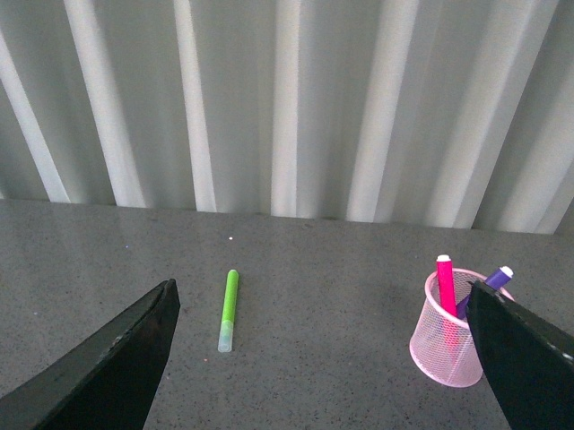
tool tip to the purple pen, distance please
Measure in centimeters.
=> 30.4 cm
